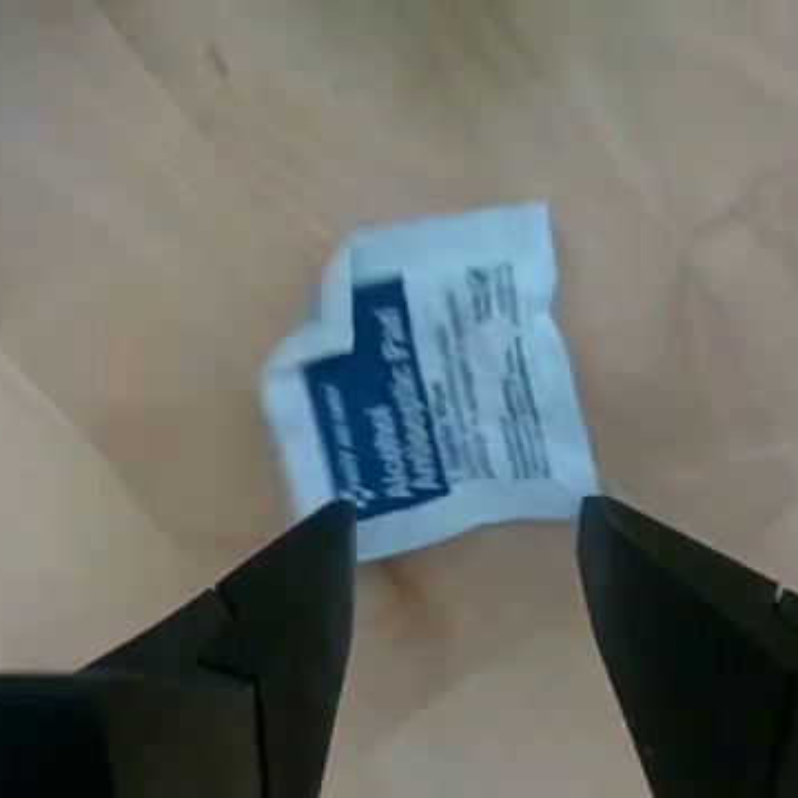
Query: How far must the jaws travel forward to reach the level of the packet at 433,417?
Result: 1.2 cm.
